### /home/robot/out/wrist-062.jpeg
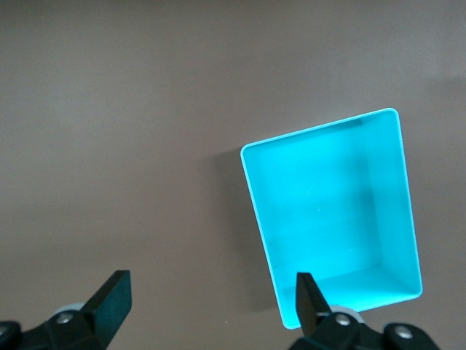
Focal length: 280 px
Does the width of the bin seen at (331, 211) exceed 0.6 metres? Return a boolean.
False

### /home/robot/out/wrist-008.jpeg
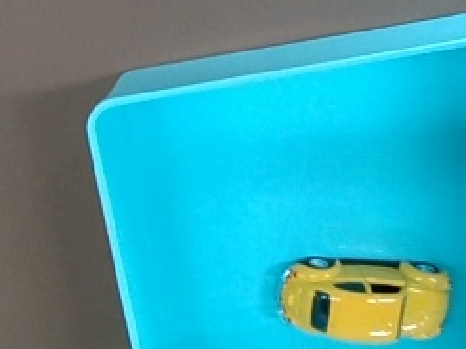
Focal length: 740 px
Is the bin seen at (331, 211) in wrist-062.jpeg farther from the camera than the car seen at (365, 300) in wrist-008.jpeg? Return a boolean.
True

